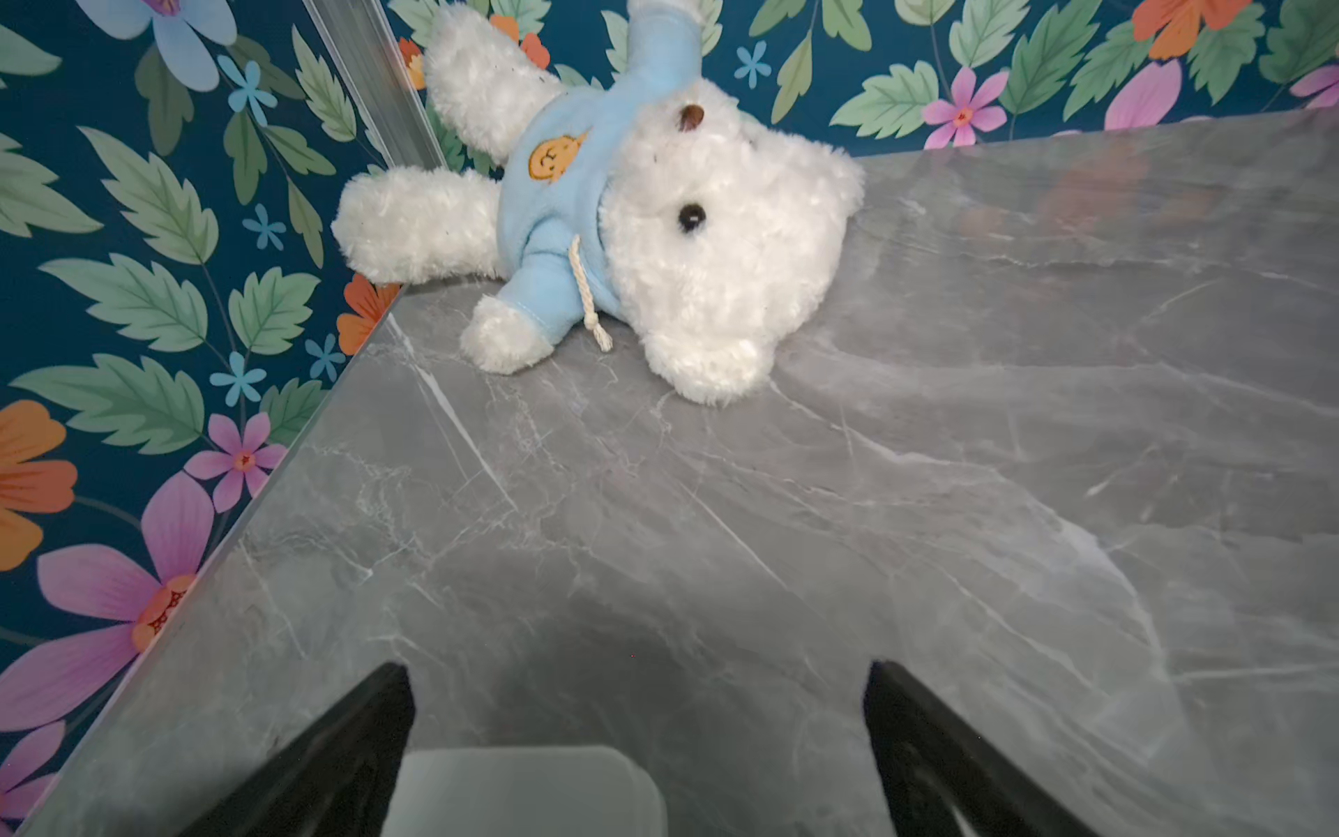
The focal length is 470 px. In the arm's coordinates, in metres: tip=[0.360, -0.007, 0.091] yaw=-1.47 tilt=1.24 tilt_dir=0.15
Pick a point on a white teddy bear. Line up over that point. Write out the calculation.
White teddy bear: pixel (662, 213)
Going straight down, the gripper lands at: (683, 764)
Gap right in the picture ≈ 0.009 m (measured parallel to the ground, though from here the point appears left of the landing spot)
Gap up in the picture ≈ 0.178 m
Picture right, in the arm's axes = (cos(yaw), sin(yaw)) = (cos(-1.47), sin(-1.47)) = (0.101, -0.995)
Picture up, in the arm's axes = (-sin(yaw), cos(yaw)) = (0.995, 0.101)
Move = gap right × picture right + gap up × picture up = 0.009 × (0.101, -0.995) + 0.178 × (0.995, 0.101) = (0.178, 0.009) m
Target = tip + move = (0.360, -0.007) + (0.178, 0.009) = (0.538, 0.002) m
Distance to move = √(0.178² + 0.009²) = 0.178 m
Lined up already (within 0.02 m)? 0.178 ≥ 0.02, so no
